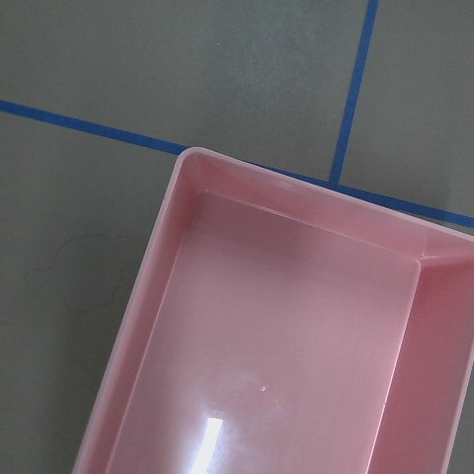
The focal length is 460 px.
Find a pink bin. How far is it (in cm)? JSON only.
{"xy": [301, 326], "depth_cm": 42.1}
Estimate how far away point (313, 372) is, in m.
0.418
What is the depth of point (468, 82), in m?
0.460
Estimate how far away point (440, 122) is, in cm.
45.3
